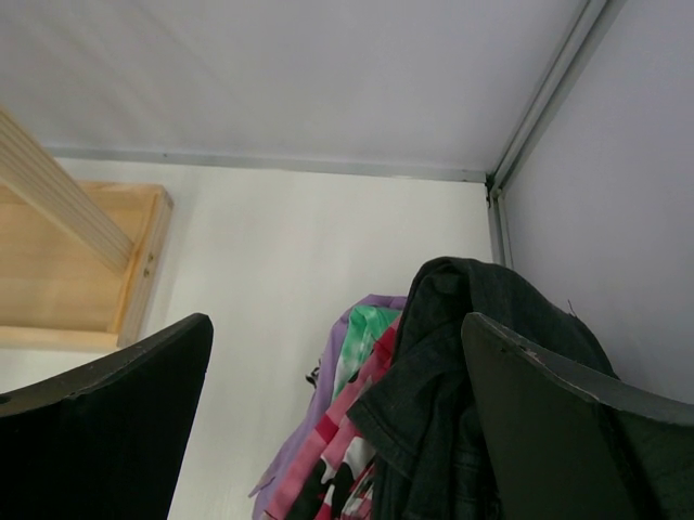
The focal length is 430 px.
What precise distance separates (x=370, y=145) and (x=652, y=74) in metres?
0.39

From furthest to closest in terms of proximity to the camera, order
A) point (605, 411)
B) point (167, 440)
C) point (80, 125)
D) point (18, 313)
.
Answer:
1. point (80, 125)
2. point (18, 313)
3. point (167, 440)
4. point (605, 411)

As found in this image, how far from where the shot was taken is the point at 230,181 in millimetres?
688

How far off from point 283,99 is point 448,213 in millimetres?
304

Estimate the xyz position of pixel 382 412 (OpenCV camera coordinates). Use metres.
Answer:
(0.023, 0.099, 0.282)

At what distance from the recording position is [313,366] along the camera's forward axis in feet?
1.84

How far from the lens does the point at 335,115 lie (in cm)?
63.0

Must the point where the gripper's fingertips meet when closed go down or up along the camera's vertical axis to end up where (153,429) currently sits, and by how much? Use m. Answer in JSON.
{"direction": "down", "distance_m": 0.021}

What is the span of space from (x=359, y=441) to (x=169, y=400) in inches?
9.61

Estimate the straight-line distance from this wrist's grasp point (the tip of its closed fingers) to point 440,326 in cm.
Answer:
19.1

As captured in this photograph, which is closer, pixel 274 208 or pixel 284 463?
pixel 284 463

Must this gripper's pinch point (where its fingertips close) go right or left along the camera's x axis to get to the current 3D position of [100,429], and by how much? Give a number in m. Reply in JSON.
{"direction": "left", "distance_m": 0.044}

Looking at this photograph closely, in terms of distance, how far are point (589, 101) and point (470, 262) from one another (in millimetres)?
322

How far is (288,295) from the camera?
0.60 metres

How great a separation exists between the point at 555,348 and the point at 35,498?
0.32 meters

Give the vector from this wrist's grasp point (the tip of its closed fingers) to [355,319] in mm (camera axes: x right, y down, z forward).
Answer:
(11, 32, 253)

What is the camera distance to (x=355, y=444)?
327mm

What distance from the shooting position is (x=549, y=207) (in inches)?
22.52

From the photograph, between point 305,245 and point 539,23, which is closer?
point 539,23

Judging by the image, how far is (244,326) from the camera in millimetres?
581

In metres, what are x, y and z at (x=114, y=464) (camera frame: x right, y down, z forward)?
(-0.048, 0.041, 0.086)

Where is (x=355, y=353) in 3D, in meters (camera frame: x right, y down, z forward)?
(0.007, 0.083, 0.390)

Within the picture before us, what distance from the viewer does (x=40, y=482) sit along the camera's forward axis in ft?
0.21

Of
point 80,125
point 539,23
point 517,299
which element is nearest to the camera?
point 517,299

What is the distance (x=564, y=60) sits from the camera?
0.51 m

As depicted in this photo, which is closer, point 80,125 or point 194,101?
point 194,101

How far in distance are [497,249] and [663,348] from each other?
1.030 feet
